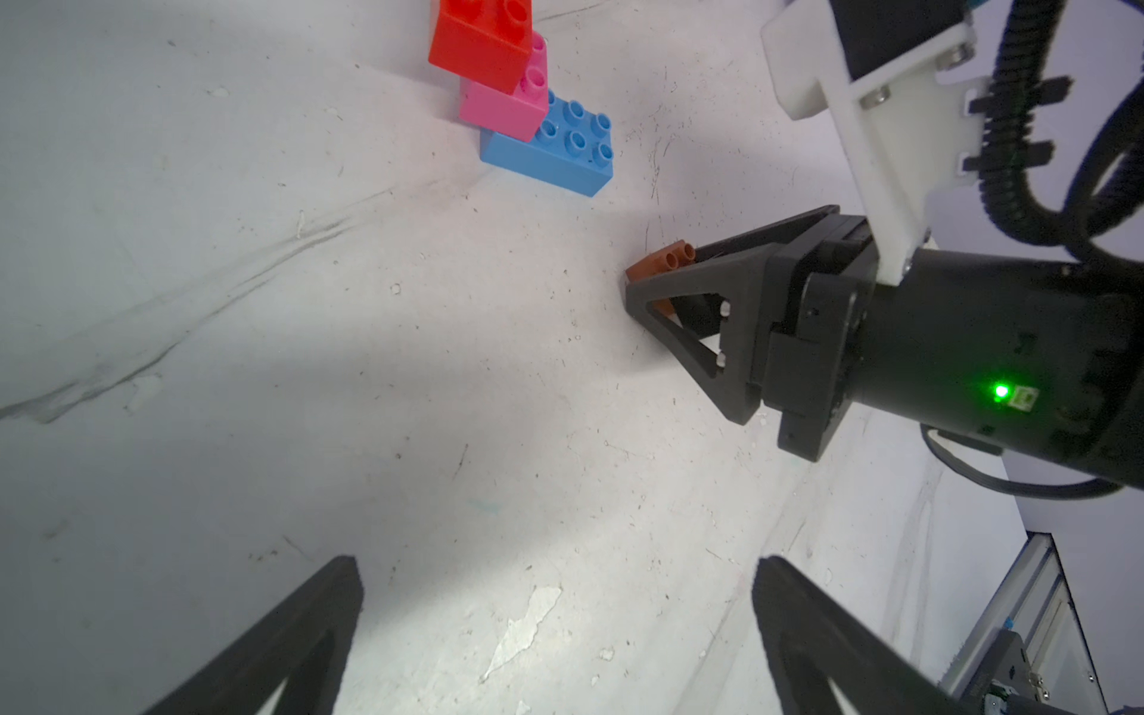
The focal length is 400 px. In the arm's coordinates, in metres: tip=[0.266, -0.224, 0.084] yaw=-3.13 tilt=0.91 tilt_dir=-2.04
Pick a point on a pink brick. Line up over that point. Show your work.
Pink brick: at (504, 109)
Where the gripper would land: (471, 546)
Gap right in the image ≈ -0.010 m (measured parallel to the ground, though from here the point appears right of the landing spot)
Gap up in the image ≈ 0.153 m
Image right, in the arm's axes = (cos(yaw), sin(yaw)) = (cos(-3.13), sin(-3.13)) = (-1.000, -0.012)
Image up, in the arm's axes = (-sin(yaw), cos(yaw)) = (0.012, -1.000)
Move = gap right · image right + gap up · image up = -0.010 · (-1.000, -0.012) + 0.153 · (0.012, -1.000) = (0.012, -0.153) m
New position = tip + move = (0.266, -0.224) + (0.012, -0.153) = (0.278, -0.377) m
Length of the move = √(0.012² + (-0.153)²) = 0.153 m
Lined up before moving (within 0.02 m)? 0.153 ≥ 0.02, so no
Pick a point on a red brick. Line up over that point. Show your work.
Red brick: at (483, 43)
Where the gripper would land: (471, 546)
Gap right in the image ≈ -0.026 m (measured parallel to the ground, though from here the point appears right of the landing spot)
Gap up in the image ≈ 0.151 m
Image right, in the arm's axes = (cos(yaw), sin(yaw)) = (cos(-3.13), sin(-3.13)) = (-1.000, -0.012)
Image up, in the arm's axes = (-sin(yaw), cos(yaw)) = (0.012, -1.000)
Move = gap right · image right + gap up · image up = -0.026 · (-1.000, -0.012) + 0.151 · (0.012, -1.000) = (0.028, -0.151) m
New position = tip + move = (0.266, -0.224) + (0.028, -0.151) = (0.294, -0.375) m
Length of the move = √(0.028² + (-0.151)²) = 0.154 m
Lined up before moving (within 0.02 m)? 0.154 ≥ 0.02, so no
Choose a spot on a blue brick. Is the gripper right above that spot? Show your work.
Blue brick: at (557, 149)
Where the gripper would land: (471, 546)
Gap right in the image ≈ 0.022 m
Gap up in the image ≈ 0.160 m
Image right, in the arm's axes = (cos(yaw), sin(yaw)) = (cos(-3.13), sin(-3.13)) = (-1.000, -0.012)
Image up, in the arm's axes = (-sin(yaw), cos(yaw)) = (0.012, -1.000)
Move = gap right · image right + gap up · image up = 0.022 · (-1.000, -0.012) + 0.160 · (0.012, -1.000) = (-0.020, -0.160) m
New position = tip + move = (0.266, -0.224) + (-0.020, -0.160) = (0.246, -0.384) m
Length of the move = √((-0.020)² + (-0.160)²) = 0.161 m
Lined up (within 0.02 m)? 0.161 ≥ 0.02, so no
